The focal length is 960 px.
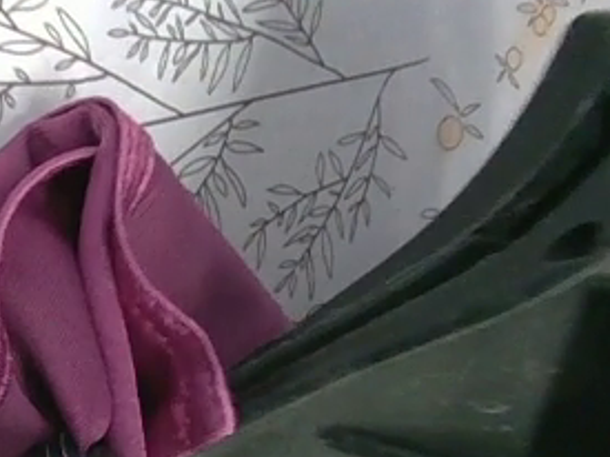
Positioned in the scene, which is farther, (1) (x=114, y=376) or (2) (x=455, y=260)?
(2) (x=455, y=260)

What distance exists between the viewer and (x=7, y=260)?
0.449 ft

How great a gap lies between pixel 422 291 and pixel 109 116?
0.193ft

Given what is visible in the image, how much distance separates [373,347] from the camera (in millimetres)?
150

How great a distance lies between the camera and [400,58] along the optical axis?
224 millimetres

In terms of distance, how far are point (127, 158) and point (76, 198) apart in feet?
0.04

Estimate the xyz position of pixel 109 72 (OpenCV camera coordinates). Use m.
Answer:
(-0.035, -0.028, 0.173)

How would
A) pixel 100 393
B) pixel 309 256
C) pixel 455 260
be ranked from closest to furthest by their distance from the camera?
pixel 100 393 → pixel 455 260 → pixel 309 256

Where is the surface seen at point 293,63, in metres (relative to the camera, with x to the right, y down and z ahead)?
(-0.003, -0.033, 0.203)

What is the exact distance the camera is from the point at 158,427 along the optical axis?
0.14m

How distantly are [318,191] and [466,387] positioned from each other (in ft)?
0.23

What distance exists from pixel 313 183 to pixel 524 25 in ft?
0.25

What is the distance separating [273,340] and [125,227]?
0.03 meters

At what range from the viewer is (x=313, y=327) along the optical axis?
0.16 m

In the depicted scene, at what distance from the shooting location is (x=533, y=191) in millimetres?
173

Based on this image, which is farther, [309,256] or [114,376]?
[309,256]

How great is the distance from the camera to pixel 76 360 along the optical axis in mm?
135

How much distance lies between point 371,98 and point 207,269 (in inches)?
2.73

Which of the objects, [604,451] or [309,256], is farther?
[309,256]

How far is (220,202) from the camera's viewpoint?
192 millimetres

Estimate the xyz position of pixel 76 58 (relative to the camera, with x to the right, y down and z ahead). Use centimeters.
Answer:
(-4.0, -3.0, 16.8)

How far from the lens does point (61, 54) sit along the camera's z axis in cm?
16.5

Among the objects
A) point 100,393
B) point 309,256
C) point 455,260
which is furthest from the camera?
point 309,256
